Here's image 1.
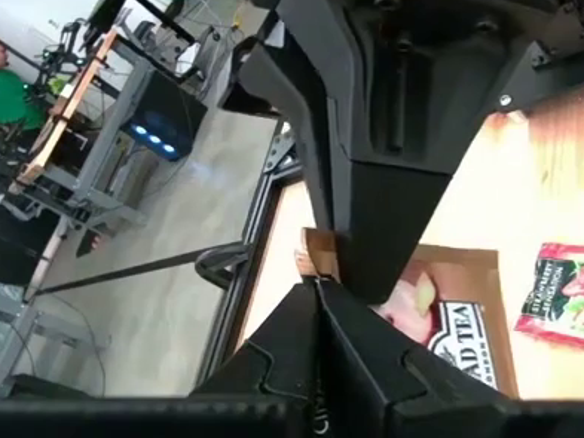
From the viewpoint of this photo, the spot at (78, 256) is 446.1 centimetres away.
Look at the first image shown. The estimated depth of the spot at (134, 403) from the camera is 3.6 centimetres.
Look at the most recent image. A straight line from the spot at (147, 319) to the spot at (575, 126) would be 271.0 centimetres long.
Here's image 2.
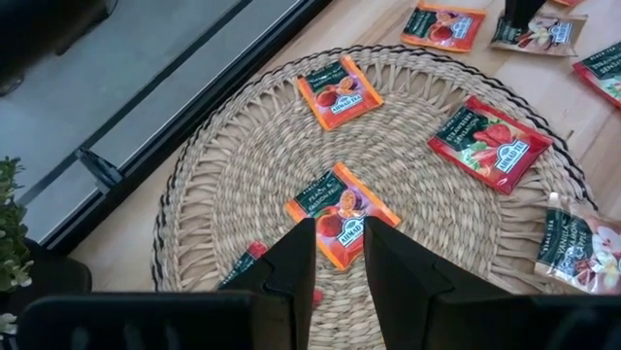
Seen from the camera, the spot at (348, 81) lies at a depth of 32.5 centimetres.
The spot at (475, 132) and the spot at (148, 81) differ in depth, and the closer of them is the spot at (475, 132).
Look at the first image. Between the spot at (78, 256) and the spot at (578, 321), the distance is 472.1 centimetres.
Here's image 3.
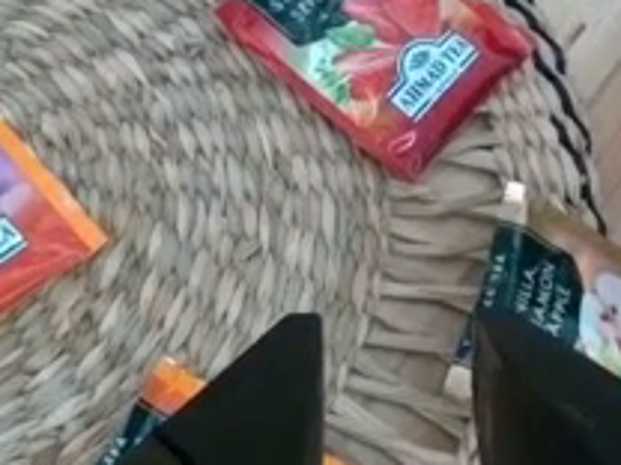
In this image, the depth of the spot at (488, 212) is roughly 27.7 centimetres.
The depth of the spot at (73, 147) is 26.1 centimetres.
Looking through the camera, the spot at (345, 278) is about 26.4 centimetres away.
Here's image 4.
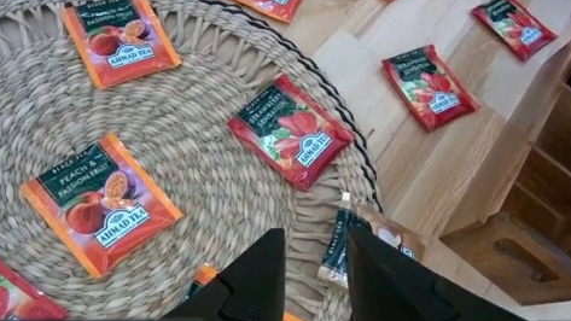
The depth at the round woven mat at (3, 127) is 25.6 centimetres.
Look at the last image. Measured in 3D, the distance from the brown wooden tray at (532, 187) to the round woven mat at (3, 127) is 39.0 centimetres.
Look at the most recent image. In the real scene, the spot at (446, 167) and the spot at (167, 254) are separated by 22.6 centimetres, point to point.
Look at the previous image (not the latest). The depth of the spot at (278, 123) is 27.5 centimetres.
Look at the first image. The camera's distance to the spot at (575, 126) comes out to 35.9 centimetres.
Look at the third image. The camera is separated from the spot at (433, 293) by 26.7 centimetres.
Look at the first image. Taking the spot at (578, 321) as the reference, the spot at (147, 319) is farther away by 247.9 centimetres.
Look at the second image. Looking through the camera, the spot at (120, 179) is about 32.2 centimetres away.
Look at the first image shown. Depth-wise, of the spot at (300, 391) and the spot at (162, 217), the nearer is the spot at (300, 391).
